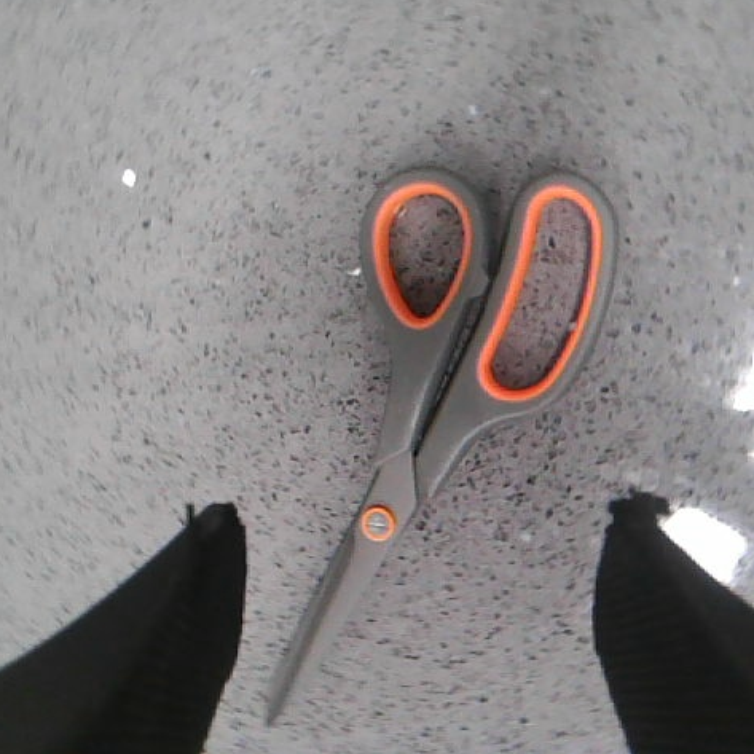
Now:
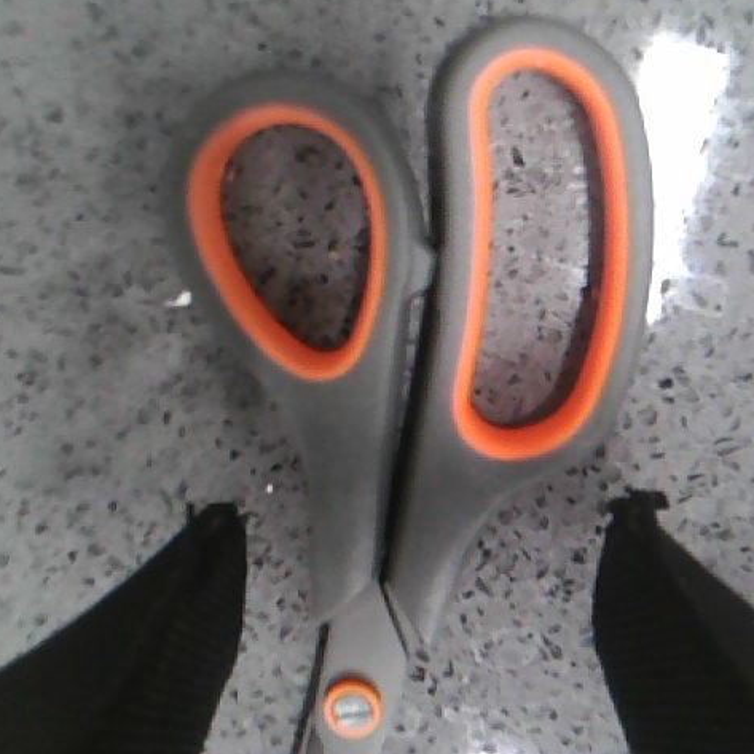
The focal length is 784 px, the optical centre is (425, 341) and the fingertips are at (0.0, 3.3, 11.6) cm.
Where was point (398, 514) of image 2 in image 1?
[433, 418]
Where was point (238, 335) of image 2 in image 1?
[377, 296]
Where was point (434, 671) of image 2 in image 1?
[430, 527]
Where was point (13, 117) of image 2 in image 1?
[304, 158]
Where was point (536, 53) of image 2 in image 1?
[572, 191]
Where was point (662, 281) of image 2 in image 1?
[614, 330]
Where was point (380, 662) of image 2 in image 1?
[400, 502]
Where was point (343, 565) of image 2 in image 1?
[396, 435]
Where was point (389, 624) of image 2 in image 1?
[412, 480]
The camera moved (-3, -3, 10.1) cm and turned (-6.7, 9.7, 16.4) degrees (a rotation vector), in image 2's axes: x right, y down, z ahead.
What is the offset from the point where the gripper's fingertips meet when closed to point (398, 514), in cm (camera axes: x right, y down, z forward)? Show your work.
Match in image 1: (433, 418)
Lens distortion: small
With the camera's turn undone = (433, 418) rotated by (6.7, -9.7, -16.4) degrees = (310, 341)
Disparity in y = 341 - 514 = -173 px
Pixels from centre = 341 - 341 = 0 px
Depth = (focal length × move down - pixels from centre × move ahead) / disparity = (784 × (-3) - 0 × 10.1) / (-173) = (-2352 - 0) / (-173) = -2352 / (-173) = 13.6 cm
Right of the camera = (x - centre x) × depth / focal length = (398 - 425) × 13.6 / 784 = -0.5 cm
Down from the camera = (y - centre y) × depth / focal length = (514 - 341) × 13.6 / 784 = 3.0 cm
From the fingertips = (right, down, depth) - fingertips = (-0.5, 3.0, 13.6) - (0.0, 3.3, 11.6) = (-0.5, -0.3, 2.0) cm
Is that point where the fingertips would close? no
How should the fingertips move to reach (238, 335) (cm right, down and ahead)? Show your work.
Match in image 1: (377, 296)
Lens distortion: small
With the camera's turn undone = (377, 296) rotated by (6.7, -9.7, -16.4) degrees = (217, 237)
Disparity in y = 237 - 335 = -98 px
Pixels from centre = 237 - 341 = -104 px
Depth = (focal length × move down - pixels from centre × move ahead) / disparity = (784 × (-3) - (-104) × 10.1) / (-98) = (-2352 - (-1050.4)) / (-98) = -1301.6 / (-98) = 13.3 cm
Right of the camera = (x - centre x) × depth / focal length = (238 - 425) × 13.3 / 784 = -3.2 cm
Down from the camera = (y - centre y) × depth / focal length = (335 - 341) × 13.3 / 784 = -0.1 cm
From the fingertips = (right, down, depth) - fingertips = (-3.2, -0.1, 13.3) - (0.0, 3.3, 11.6) = (-3.2, -3.4, 1.7) cm
Is that point where the fingertips would close? no
